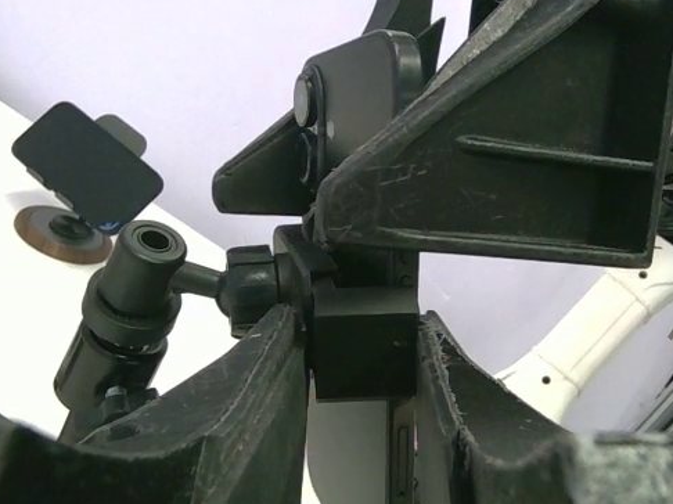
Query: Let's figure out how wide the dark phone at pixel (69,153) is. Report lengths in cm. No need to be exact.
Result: 8cm
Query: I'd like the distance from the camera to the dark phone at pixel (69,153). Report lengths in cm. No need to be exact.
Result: 57cm
